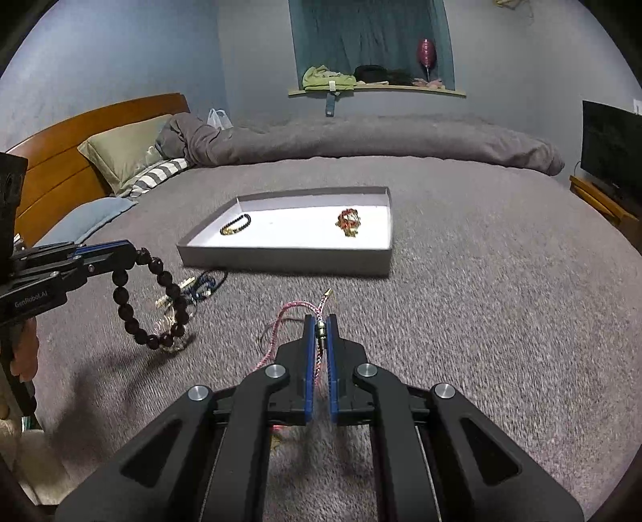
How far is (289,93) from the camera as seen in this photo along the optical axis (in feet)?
6.203

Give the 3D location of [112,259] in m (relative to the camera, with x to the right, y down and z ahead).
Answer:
(-0.147, -0.002, 0.132)

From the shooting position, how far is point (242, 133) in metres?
0.921

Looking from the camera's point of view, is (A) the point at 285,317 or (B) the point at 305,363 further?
(A) the point at 285,317

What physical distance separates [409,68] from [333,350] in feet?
9.742

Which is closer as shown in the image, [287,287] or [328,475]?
[328,475]

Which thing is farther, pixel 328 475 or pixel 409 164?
pixel 409 164

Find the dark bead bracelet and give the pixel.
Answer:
[151,299]

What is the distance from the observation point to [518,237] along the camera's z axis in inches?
10.98

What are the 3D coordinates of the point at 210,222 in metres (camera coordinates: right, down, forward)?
(-0.187, -0.071, 0.401)

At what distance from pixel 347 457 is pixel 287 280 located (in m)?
0.194

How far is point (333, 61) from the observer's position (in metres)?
1.992

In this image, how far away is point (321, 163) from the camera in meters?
0.721

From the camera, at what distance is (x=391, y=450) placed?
0.045 m

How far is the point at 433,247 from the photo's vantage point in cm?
29.1

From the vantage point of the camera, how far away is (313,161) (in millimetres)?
751

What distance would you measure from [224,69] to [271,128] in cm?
179.4

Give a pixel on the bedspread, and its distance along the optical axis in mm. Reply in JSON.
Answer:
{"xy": [482, 321], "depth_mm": 178}

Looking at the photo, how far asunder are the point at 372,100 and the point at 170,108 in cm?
165.4
